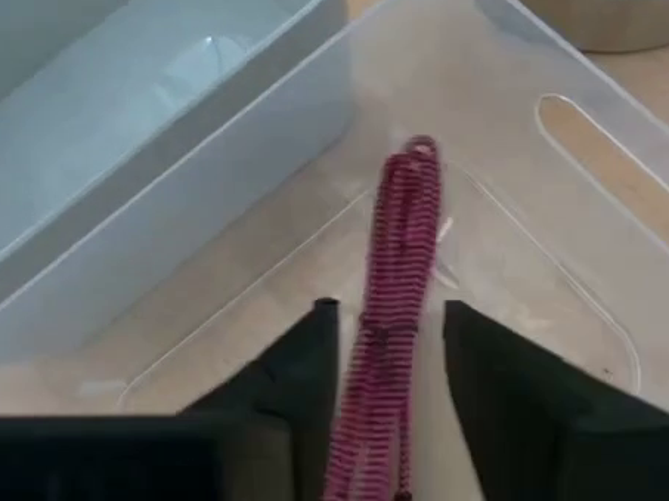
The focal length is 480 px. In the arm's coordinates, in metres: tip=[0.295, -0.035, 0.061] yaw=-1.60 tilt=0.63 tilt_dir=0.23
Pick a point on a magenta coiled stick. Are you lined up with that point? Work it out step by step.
Magenta coiled stick: at (389, 309)
Going straight down, the gripper lands at: (401, 329)
Error right in the picture ≈ -0.003 m
Error up in the picture ≈ 0.006 m
Picture right, in the arm's axes = (cos(yaw), sin(yaw)) = (cos(-1.60), sin(-1.60)) = (-0.029, -1.000)
Picture up, in the arm's axes = (-sin(yaw), cos(yaw)) = (1.000, -0.029)
Move = error right × picture right + error up × picture up = -0.003 × (-0.029, -1.000) + 0.006 × (1.000, -0.029) = (0.006, 0.003) m
Target = tip + move = (0.295, -0.035) + (0.006, 0.003) = (0.301, -0.032) m
Distance to move = √(0.006² + 0.003²) = 0.007 m
Lined up (within 0.02 m)? 0.007 < 0.02, so yes
